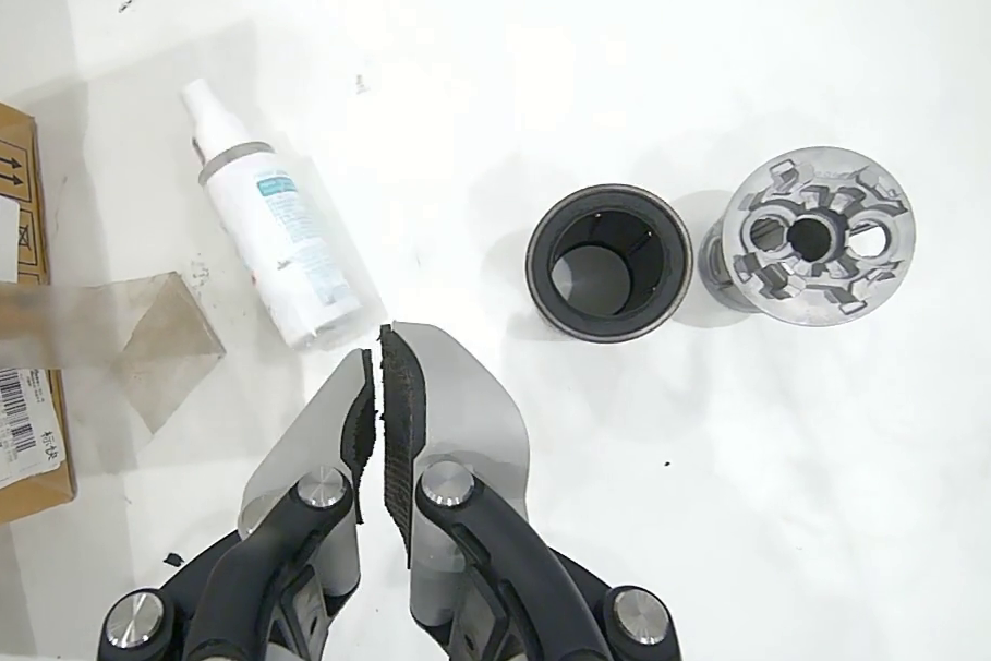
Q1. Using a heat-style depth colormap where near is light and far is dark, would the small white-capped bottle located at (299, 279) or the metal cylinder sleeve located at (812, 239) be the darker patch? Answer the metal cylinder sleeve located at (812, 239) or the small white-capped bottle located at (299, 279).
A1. the small white-capped bottle

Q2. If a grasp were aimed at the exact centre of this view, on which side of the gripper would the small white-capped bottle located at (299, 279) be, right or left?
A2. left

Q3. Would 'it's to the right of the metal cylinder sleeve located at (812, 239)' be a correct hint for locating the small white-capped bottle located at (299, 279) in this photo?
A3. no

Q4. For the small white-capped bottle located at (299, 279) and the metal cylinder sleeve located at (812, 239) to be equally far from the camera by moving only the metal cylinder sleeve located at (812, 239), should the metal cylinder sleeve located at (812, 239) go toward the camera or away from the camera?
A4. away from the camera

